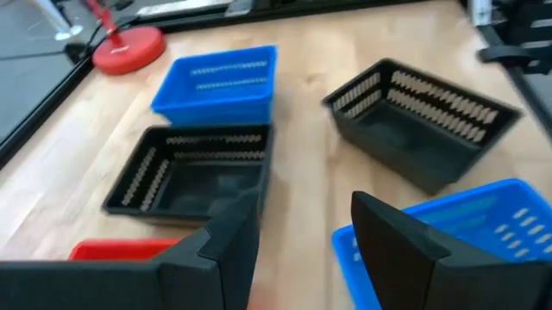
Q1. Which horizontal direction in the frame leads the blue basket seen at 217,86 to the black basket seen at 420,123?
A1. Right

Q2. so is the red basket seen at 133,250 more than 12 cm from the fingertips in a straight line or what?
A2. Yep

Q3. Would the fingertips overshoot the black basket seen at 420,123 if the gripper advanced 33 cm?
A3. Yep

